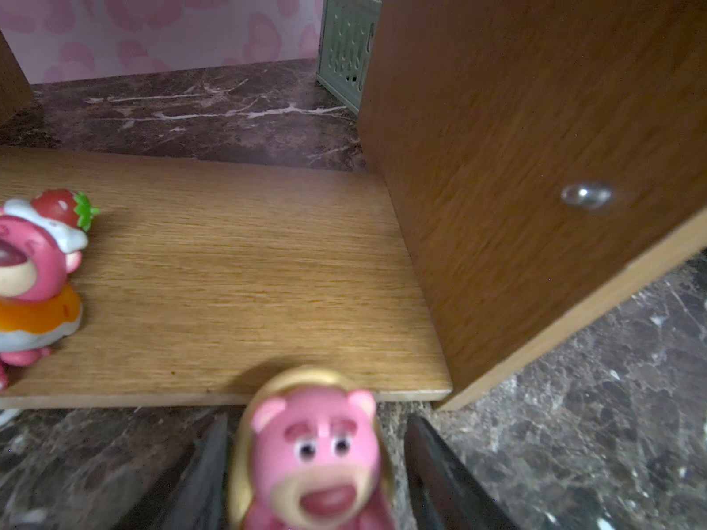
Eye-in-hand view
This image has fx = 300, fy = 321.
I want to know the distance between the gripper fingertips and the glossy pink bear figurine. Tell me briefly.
approx 0.02 m
